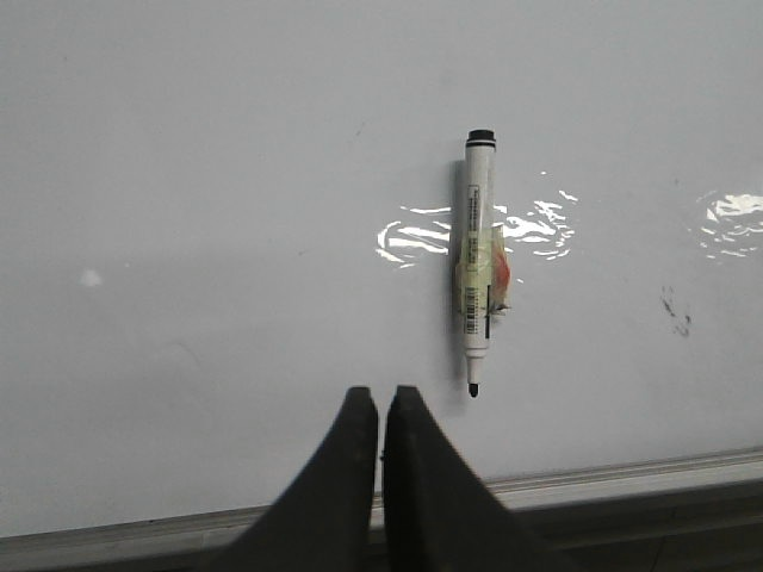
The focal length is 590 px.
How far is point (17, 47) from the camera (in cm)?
30.0
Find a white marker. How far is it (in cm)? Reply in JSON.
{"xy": [475, 262], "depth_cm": 29.9}
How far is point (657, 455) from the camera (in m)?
0.33
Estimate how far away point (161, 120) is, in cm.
30.8
